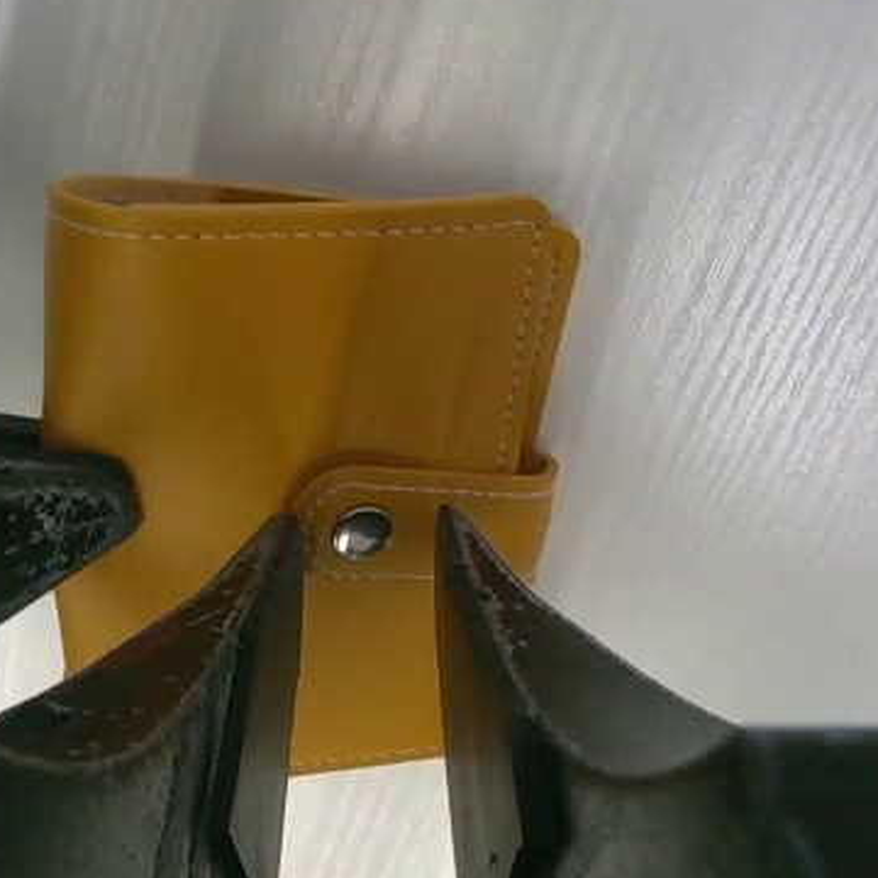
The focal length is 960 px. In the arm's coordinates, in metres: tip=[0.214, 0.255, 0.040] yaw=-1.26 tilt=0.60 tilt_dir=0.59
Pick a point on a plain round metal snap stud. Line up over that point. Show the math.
Plain round metal snap stud: pixel (364, 530)
Spot straight below the gripper: (371, 532)
Gap right in the image ≈ -0.001 m
Gap up in the image ≈ 0.000 m
Image right, in the arm's axes = (cos(yaw), sin(yaw)) = (cos(-1.26), sin(-1.26)) = (0.306, -0.952)
Image up, in the arm's axes = (-sin(yaw), cos(yaw)) = (0.952, 0.306)
Move = gap right × image right + gap up × image up = -0.001 × (0.306, -0.952) + 0.000 × (0.952, 0.306) = (0.000, 0.001) m
Target = tip + move = (0.214, 0.255) + (0.000, 0.001) = (0.214, 0.256) m
Distance to move = √(0.000² + 0.001²) = 0.001 m
Lined up before the move (within 0.02 m)? 0.001 < 0.02, so yes
